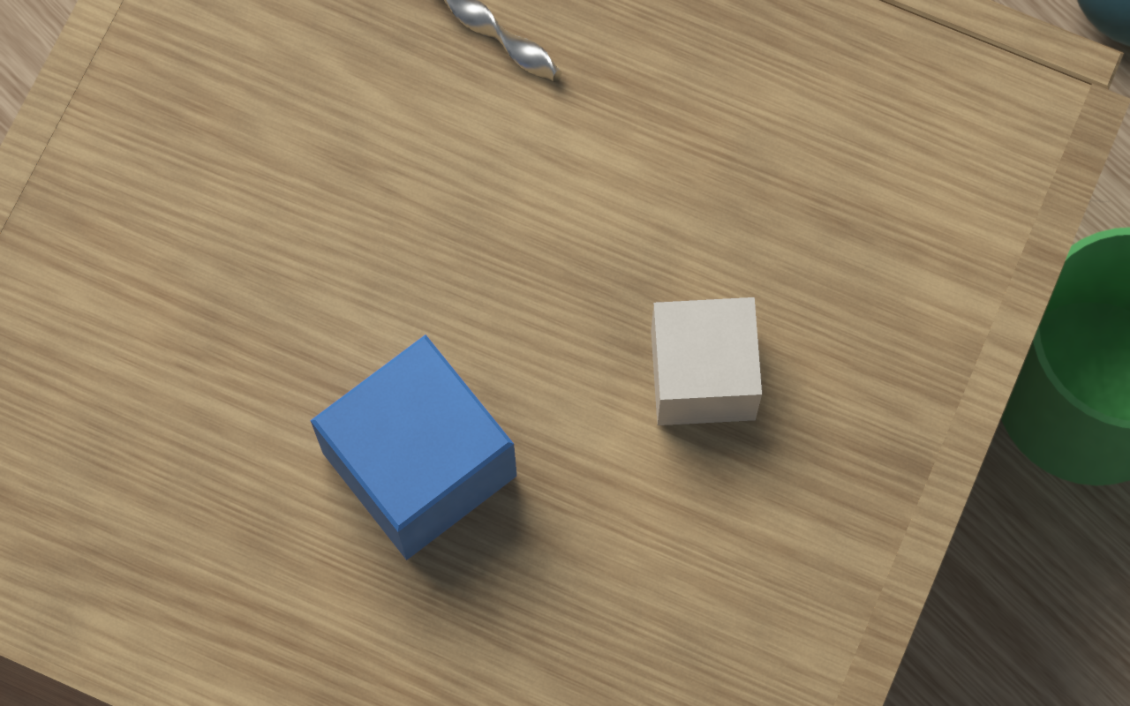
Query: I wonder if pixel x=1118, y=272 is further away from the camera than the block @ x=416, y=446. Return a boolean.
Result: true
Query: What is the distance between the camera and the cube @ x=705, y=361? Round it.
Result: around 80 centimetres
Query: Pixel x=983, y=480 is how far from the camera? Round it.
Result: around 111 centimetres
